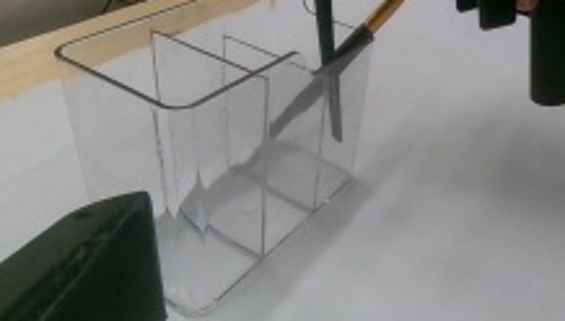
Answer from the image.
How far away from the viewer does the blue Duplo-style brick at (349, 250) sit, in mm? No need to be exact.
Not in frame
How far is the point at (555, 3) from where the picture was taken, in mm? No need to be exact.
251 mm
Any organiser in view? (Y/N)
Y
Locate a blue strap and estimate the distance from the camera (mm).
Not in view
